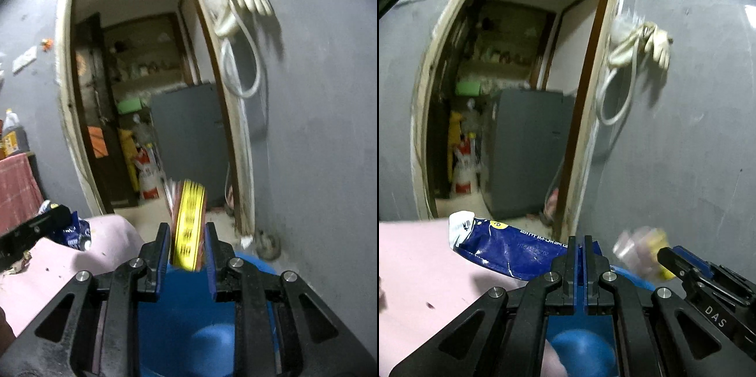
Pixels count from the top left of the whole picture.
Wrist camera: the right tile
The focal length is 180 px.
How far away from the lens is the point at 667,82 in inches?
20.53

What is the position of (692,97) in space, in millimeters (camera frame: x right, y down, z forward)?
(430, -329, 447)

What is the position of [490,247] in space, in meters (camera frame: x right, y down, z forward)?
(-0.059, 0.044, 0.121)

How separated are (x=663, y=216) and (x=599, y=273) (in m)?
0.619

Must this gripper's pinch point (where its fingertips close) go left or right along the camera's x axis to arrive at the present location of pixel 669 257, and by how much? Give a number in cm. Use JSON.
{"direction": "right", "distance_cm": 9.0}

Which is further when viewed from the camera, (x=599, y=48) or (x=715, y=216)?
(x=599, y=48)

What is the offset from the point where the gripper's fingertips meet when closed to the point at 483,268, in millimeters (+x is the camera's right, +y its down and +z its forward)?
(-117, 62, 66)

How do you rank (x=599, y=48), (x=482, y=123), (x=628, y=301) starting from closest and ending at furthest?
(x=628, y=301)
(x=599, y=48)
(x=482, y=123)

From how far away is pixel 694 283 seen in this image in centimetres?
9.3

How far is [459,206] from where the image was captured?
1.194 metres

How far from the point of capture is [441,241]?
8.50 inches

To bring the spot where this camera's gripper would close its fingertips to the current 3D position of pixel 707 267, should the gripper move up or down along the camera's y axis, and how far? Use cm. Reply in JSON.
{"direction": "down", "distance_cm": 3.8}

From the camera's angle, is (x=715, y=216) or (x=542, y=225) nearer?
(x=715, y=216)

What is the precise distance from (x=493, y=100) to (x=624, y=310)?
1.201 metres

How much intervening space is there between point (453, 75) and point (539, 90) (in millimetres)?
794

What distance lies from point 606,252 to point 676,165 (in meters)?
0.566

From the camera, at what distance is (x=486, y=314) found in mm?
52

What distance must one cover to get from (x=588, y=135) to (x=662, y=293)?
0.771 meters

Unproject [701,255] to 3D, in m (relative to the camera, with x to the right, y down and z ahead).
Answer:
(0.453, 0.226, 0.446)

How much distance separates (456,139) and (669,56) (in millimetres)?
1532

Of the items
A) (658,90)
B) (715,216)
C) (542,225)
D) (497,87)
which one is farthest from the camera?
(497,87)

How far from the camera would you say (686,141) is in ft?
1.635

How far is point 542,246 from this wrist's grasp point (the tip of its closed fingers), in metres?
0.027

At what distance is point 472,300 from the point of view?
0.144 meters

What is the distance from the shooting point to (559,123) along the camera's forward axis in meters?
1.087

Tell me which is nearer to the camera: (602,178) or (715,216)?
(715,216)

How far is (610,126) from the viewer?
790 millimetres
